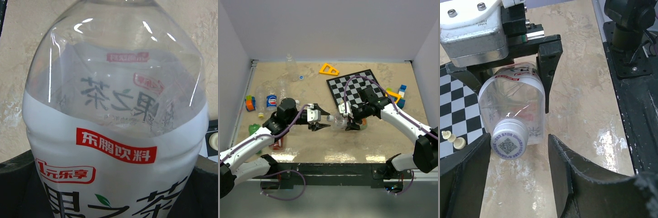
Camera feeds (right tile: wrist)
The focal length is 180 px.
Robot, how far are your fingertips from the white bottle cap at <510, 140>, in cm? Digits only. 1.2
